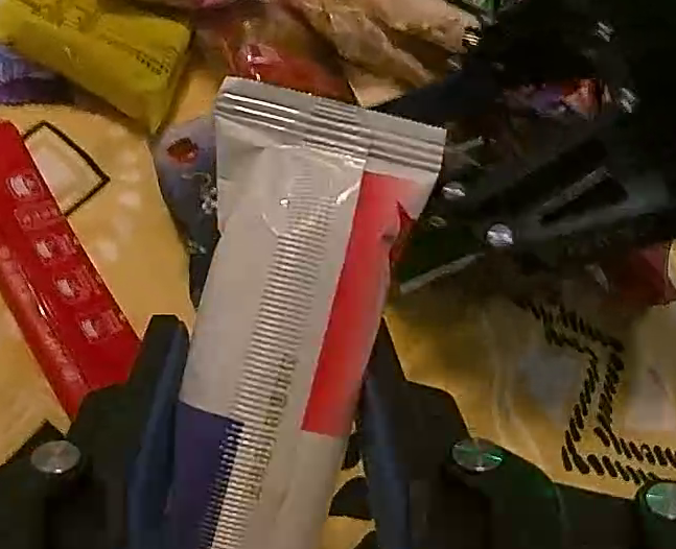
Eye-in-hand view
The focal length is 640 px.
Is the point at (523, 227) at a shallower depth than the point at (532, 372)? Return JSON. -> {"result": true}
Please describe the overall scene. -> A dark gripper is positioned around an object in the foreground, above a yellowish surface with black markings. Various colourful wrapped items lie around it, and further black mechanical parts are visible at the upper right.
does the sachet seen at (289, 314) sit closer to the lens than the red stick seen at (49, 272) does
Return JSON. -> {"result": true}
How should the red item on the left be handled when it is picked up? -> Grip it gently, without tearing it.
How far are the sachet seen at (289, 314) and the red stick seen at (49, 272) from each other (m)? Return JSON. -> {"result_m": 0.116}
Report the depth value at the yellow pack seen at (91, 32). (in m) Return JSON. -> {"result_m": 0.213}
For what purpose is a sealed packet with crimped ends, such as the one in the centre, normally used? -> It is normally used to hold and protect a small portion of a product until it is opened.
